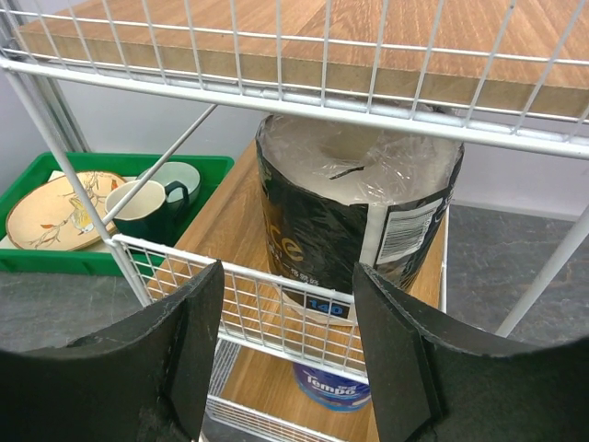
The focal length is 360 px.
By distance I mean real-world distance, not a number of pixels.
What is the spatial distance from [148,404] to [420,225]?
128mm

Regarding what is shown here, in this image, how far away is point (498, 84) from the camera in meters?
0.09

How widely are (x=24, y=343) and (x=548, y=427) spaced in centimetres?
59.8

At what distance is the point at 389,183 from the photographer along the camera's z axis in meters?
0.15

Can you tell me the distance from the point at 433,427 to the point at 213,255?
209 millimetres

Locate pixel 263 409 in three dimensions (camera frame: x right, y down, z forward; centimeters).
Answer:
(-3.3, 21.3, 40.6)

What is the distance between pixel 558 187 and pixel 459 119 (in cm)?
67.5

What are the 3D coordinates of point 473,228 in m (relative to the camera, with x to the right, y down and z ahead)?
(0.312, 0.012, 0.617)

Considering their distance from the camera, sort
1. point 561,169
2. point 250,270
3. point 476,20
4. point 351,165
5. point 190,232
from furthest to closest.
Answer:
point 561,169
point 190,232
point 250,270
point 351,165
point 476,20

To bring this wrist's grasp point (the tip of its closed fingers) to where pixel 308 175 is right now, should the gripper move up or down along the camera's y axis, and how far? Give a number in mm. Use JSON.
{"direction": "up", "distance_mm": 40}

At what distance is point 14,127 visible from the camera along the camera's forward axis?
2.102ft

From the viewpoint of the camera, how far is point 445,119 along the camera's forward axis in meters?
0.10

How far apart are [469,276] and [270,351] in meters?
0.43

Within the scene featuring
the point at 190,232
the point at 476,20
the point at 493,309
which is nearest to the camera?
the point at 476,20

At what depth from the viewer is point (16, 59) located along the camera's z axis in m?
0.12

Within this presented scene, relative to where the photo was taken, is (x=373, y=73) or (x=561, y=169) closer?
(x=373, y=73)

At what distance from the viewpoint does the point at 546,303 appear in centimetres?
51.4

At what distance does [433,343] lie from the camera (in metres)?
0.07

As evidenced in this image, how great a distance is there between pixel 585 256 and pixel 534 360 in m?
0.70

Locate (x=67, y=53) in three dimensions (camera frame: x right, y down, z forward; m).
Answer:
(-0.074, -0.055, 0.117)

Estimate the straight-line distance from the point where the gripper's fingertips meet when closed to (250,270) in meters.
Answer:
0.03

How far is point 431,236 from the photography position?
18.1 centimetres

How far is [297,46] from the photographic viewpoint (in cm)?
10.2

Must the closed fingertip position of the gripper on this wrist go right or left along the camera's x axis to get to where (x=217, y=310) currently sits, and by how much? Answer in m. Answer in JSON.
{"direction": "left", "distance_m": 0.027}

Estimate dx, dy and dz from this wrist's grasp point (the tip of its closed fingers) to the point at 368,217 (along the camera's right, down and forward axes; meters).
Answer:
(0.034, -0.022, 0.001)

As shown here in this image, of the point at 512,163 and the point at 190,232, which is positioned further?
the point at 512,163

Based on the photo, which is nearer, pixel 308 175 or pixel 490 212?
pixel 308 175
